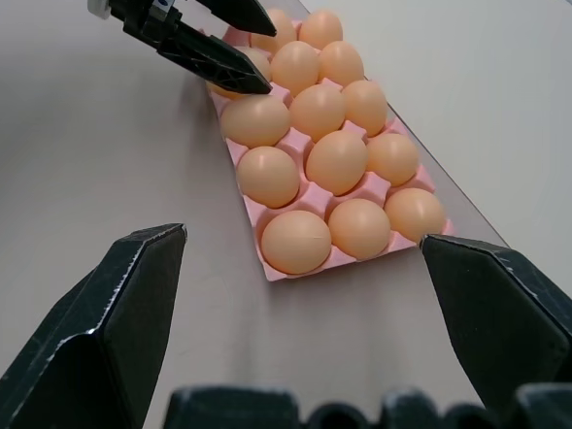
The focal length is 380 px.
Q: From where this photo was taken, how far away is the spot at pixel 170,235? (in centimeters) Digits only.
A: 9.0
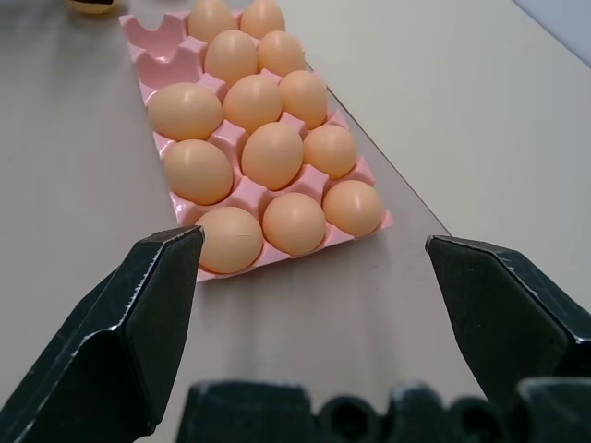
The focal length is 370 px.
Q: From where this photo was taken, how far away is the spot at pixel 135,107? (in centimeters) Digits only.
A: 28.0
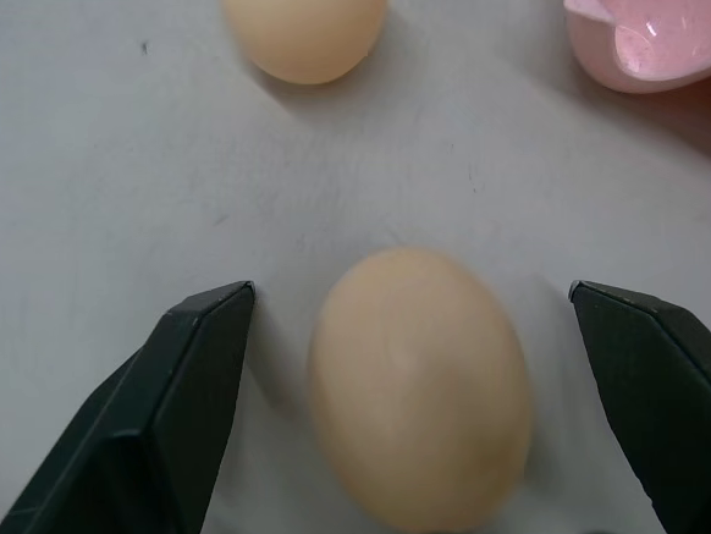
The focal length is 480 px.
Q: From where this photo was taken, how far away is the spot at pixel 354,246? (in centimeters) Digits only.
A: 11.1
